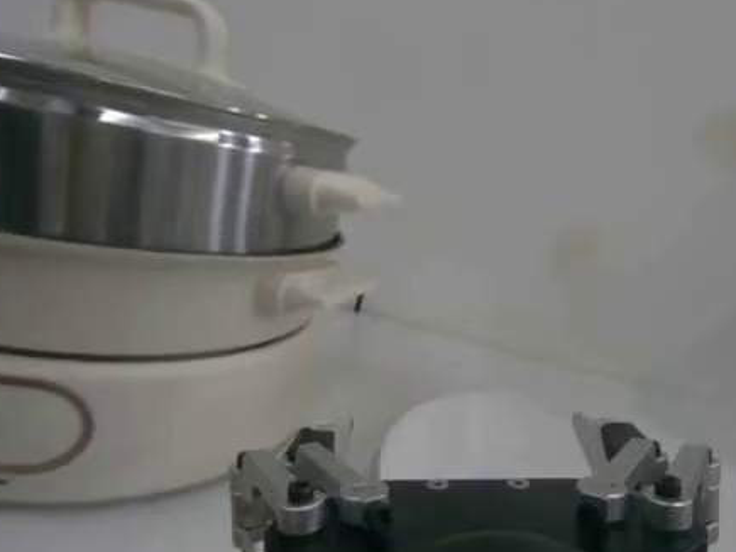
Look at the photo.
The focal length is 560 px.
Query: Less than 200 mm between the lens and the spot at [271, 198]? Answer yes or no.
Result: no
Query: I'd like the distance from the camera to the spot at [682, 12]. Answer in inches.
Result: 23.7 in
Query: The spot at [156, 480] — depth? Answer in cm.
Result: 32.1 cm
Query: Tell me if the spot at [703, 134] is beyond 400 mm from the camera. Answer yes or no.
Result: yes
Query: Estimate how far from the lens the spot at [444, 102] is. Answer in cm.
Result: 68.6 cm
